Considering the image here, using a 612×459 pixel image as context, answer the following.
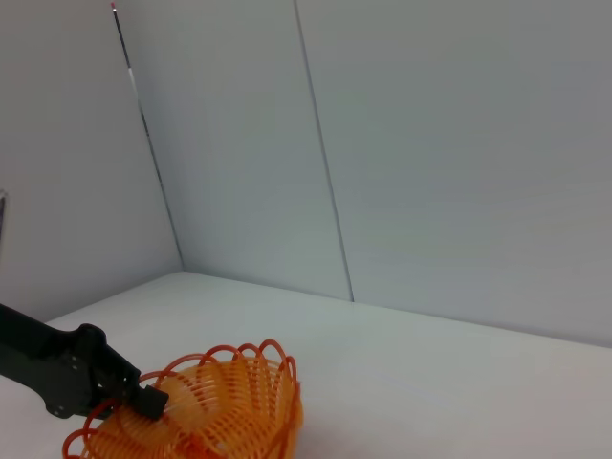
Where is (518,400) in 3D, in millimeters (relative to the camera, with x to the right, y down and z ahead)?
(141, 116, 399)

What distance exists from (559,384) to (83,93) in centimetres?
69.3

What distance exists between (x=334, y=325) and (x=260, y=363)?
0.175m

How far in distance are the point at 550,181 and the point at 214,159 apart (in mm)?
443

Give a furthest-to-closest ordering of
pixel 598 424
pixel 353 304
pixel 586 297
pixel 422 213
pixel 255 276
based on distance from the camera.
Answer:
pixel 255 276
pixel 353 304
pixel 422 213
pixel 586 297
pixel 598 424

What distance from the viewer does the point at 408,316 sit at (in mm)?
568

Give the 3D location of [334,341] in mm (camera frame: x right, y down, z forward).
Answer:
(21, 105, 547)

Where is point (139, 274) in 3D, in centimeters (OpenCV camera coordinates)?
(-26.0, 6.6, 87.4)

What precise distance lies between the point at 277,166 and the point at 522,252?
297mm

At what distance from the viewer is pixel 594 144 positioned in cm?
40.1

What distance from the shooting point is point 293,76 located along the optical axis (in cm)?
59.2

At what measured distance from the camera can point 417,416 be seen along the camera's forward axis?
0.403m

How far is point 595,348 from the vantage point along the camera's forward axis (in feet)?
1.462

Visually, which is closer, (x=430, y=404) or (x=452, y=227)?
(x=430, y=404)

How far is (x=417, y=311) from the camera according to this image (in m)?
0.571

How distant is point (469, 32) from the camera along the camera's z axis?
0.439 meters

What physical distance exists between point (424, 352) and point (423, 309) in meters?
0.078

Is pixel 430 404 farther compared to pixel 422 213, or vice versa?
pixel 422 213

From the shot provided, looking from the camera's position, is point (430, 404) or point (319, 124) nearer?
point (430, 404)

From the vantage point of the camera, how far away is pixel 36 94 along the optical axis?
764mm

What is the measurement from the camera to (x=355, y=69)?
0.528 metres

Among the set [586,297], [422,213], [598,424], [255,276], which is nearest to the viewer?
[598,424]

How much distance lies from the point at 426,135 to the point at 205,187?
15.10 inches
